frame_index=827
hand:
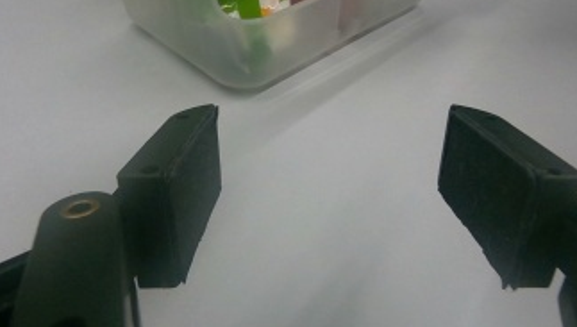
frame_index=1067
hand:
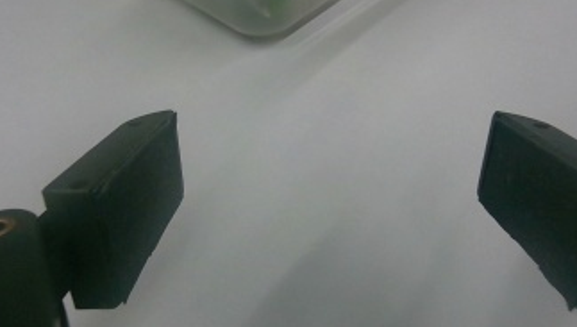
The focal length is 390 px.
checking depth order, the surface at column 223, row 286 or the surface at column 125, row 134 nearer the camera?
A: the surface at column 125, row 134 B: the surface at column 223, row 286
A: the surface at column 125, row 134
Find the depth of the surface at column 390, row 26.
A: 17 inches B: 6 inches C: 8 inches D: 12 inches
C: 8 inches
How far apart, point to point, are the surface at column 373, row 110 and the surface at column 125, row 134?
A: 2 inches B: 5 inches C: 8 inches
B: 5 inches
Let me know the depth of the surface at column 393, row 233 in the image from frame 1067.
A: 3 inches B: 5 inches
B: 5 inches
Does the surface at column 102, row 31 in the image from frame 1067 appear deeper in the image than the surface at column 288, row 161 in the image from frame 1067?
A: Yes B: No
A: Yes
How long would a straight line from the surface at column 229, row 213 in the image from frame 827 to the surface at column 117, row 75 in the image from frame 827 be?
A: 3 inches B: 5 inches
B: 5 inches
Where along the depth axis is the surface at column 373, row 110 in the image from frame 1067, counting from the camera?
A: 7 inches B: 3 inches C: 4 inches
A: 7 inches
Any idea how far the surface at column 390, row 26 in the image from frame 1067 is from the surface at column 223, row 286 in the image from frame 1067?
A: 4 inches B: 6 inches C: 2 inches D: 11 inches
B: 6 inches
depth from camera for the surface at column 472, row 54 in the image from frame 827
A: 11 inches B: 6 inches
A: 11 inches
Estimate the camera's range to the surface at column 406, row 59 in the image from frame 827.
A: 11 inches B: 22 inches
A: 11 inches
